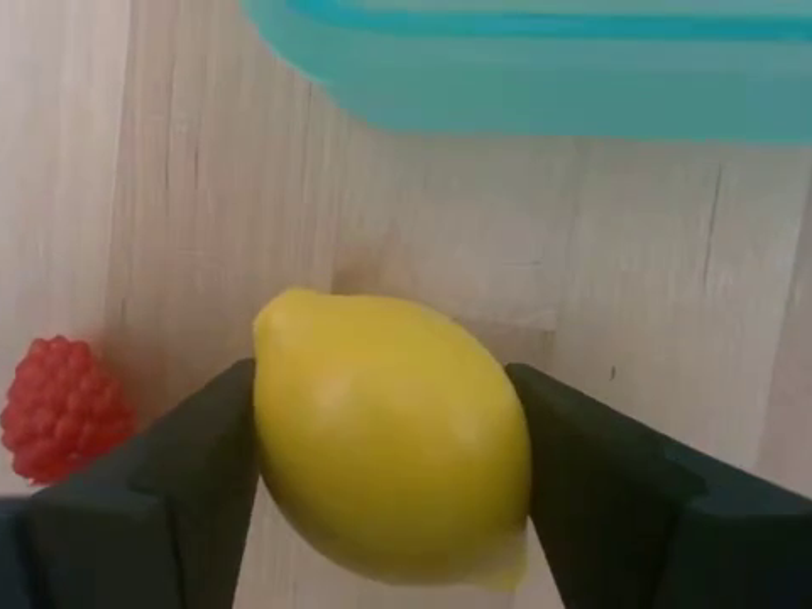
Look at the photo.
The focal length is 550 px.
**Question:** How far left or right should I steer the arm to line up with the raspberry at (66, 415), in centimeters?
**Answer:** 6 left

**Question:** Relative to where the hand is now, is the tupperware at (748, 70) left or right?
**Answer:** right

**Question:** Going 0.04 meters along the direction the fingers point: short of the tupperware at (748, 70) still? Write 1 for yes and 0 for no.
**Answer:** 0

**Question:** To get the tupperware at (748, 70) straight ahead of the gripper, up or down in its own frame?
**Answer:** up

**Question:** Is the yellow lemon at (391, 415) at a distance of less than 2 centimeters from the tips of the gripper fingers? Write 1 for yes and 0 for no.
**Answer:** 0

